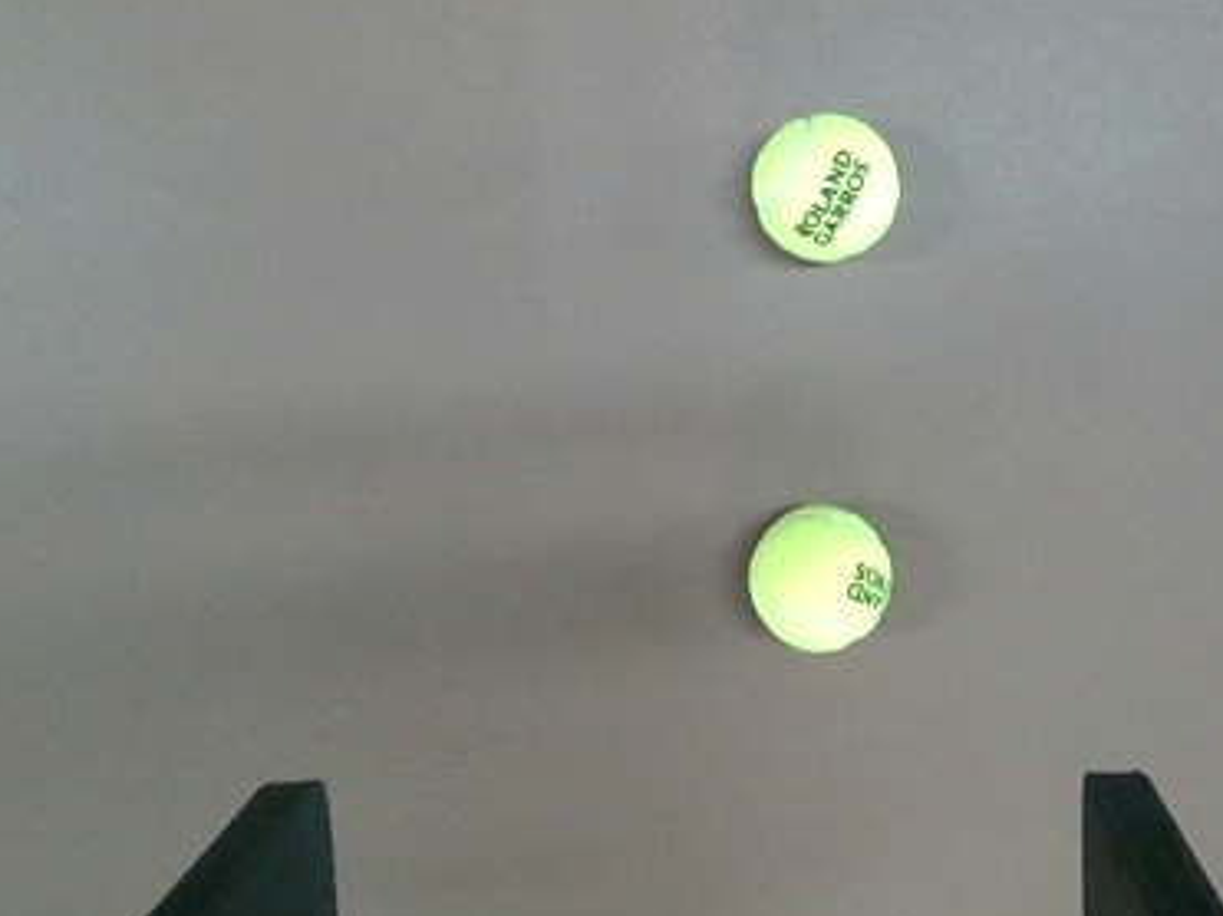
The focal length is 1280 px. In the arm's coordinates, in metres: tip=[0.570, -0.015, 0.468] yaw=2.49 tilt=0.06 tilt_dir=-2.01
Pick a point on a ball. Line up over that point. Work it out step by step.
Ball: pixel (825, 182)
Going straight down, the gripper lands at: (774, 398)
Error right in the image ~ 0.026 m
Error up in the image ~ 0.103 m
Image right, in the arm's axes = (cos(yaw), sin(yaw)) = (cos(2.49), sin(2.49)) = (-0.795, 0.606)
Image up, in the arm's axes = (-sin(yaw), cos(yaw)) = (-0.606, -0.795)
Move = error right * image right + error up * image up = 0.026 * (-0.795, 0.606) + 0.103 * (-0.606, -0.795) = (-0.083, -0.066) m
New position = tip + move = (0.570, -0.015) + (-0.083, -0.066) = (0.487, -0.081) m
Length of the move = sqrt((-0.083)**2 + (-0.066)**2) = 0.106 m
Lined up before the move (within 0.02 m)? 0.106 >= 0.02, so no
